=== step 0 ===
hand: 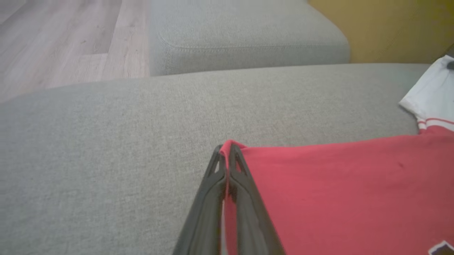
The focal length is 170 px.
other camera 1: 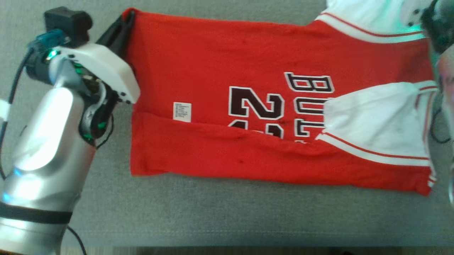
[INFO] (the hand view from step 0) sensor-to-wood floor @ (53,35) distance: 38.0 inches
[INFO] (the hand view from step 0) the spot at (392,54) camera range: 18.4 inches
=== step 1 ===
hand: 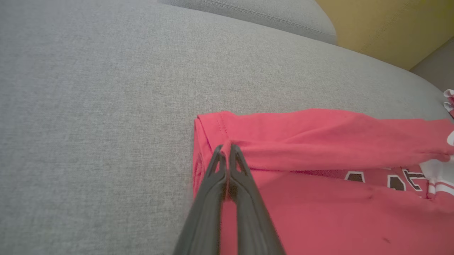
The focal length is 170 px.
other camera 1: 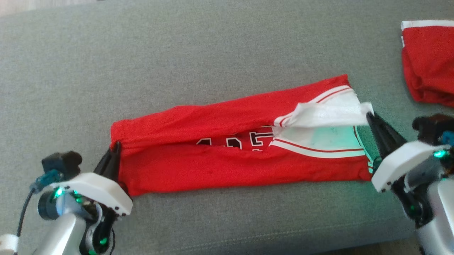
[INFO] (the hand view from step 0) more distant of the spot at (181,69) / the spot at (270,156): The spot at (181,69)
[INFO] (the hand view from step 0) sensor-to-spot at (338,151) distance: 6.7 inches
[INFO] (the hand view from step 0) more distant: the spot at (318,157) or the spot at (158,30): The spot at (158,30)
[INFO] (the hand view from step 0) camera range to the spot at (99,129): 7.1 inches
